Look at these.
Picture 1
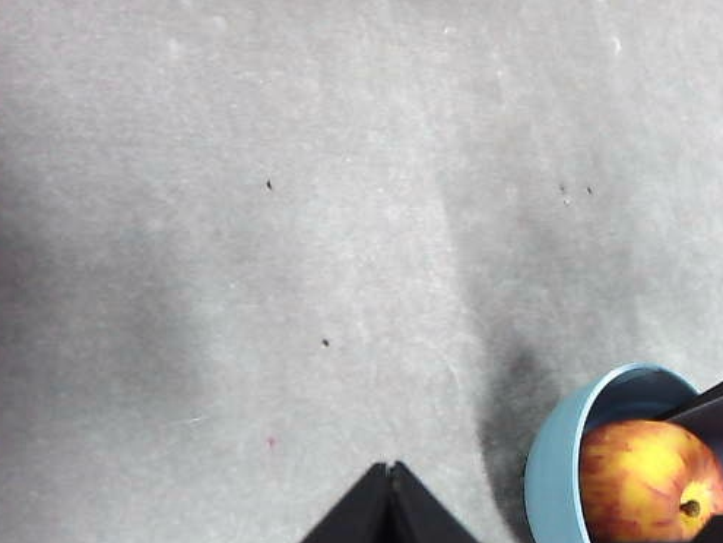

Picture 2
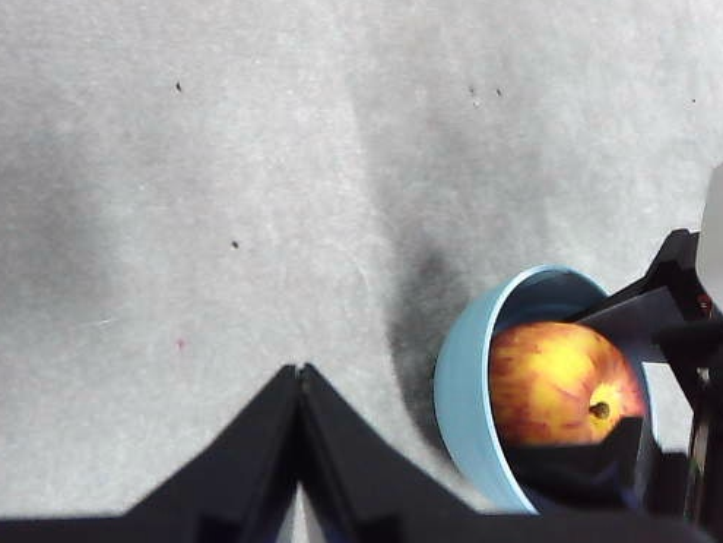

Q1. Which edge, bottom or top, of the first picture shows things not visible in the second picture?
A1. top

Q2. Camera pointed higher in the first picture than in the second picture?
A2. yes

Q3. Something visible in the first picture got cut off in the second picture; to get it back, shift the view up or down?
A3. up

